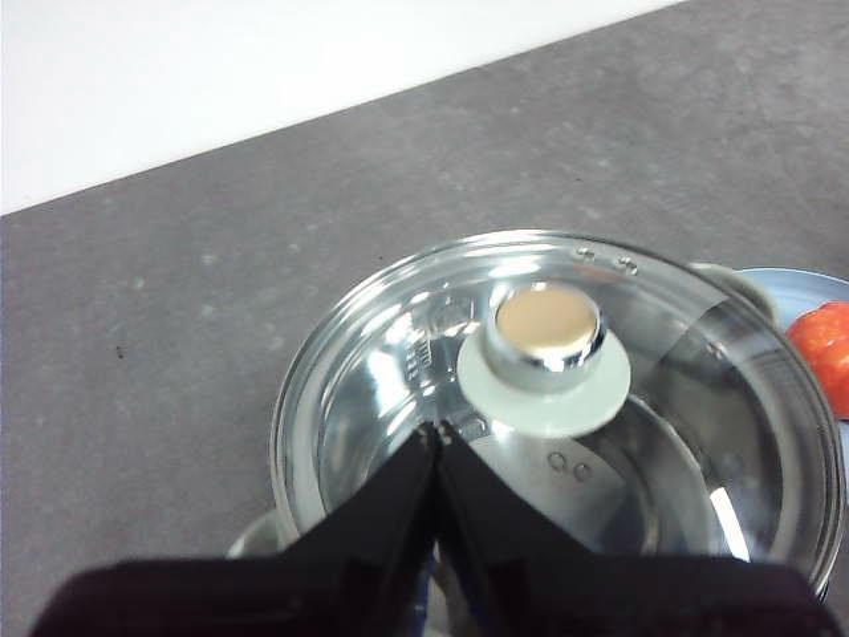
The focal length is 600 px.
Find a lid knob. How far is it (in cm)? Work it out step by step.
Location: (544, 335)
Endpoints: (520, 388), (565, 286)
Size in pixels = √((565 - 520)² + (388 - 286)²) = 111 px
Real size ≈ 4.6 cm
Distance = focal length · real size / size in pixels = 600 · 4.6 / 111 = 24.9 cm
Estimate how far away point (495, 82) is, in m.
0.803
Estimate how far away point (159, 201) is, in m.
0.659
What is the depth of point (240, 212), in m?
0.634
